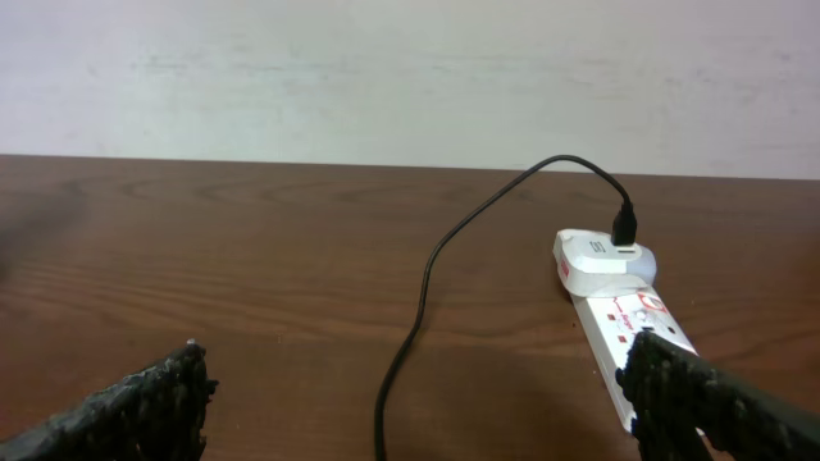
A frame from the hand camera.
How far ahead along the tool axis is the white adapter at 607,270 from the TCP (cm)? around 20.3 centimetres
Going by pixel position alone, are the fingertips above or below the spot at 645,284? below
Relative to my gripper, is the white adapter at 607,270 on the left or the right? right
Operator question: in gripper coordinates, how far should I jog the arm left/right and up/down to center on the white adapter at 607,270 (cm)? right 15.2 centimetres and down 8.9 centimetres
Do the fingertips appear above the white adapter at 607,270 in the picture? no
